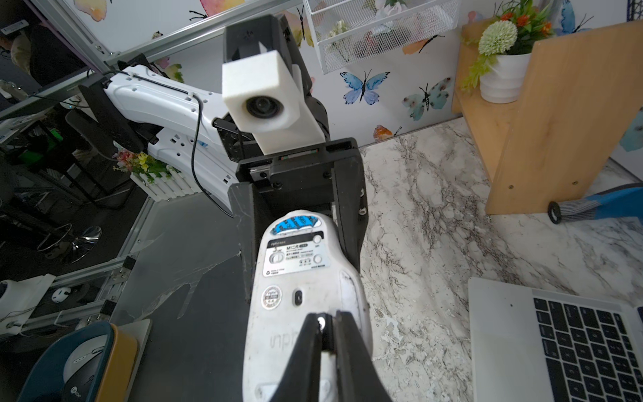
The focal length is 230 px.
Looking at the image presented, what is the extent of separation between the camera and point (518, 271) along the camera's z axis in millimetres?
407

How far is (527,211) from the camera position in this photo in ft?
1.503

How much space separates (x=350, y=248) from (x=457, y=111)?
74.8 centimetres

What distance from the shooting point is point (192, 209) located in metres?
0.751

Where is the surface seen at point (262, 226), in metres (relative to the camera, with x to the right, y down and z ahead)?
(-0.045, 0.018, 0.165)

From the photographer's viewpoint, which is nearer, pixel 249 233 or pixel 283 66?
pixel 283 66

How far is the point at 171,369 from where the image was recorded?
46.4cm

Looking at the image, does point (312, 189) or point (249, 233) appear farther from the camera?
point (312, 189)

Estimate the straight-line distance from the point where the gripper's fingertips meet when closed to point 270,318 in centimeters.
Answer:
3.1

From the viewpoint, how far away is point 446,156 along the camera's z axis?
1.986 feet

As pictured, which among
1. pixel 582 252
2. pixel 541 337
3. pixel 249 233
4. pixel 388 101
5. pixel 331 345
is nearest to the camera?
pixel 331 345

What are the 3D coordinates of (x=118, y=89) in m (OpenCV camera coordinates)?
(-0.256, -0.128, 0.281)

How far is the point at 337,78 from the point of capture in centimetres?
64.0

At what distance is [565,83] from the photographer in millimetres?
310

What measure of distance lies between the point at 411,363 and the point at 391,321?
0.064m

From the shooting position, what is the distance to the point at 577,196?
41.7 cm

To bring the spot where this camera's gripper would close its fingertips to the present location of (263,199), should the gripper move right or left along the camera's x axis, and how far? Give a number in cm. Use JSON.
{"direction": "left", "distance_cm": 4.8}

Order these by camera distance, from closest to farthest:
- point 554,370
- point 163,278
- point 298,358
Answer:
point 298,358 < point 554,370 < point 163,278

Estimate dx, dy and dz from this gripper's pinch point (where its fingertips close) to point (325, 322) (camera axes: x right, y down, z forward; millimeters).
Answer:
(0, 1, 7)

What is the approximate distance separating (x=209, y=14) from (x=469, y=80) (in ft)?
1.954

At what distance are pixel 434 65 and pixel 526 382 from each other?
0.680 meters

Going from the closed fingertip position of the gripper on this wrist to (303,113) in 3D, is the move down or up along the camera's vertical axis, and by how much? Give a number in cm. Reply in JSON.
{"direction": "up", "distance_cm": 10.3}

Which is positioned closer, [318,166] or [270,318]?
[270,318]

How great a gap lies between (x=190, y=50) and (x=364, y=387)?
0.691 m

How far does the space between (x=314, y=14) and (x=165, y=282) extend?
70.0 centimetres

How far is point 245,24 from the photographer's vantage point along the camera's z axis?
4.51 inches

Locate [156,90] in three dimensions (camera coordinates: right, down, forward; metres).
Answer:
(-0.207, -0.126, 0.279)
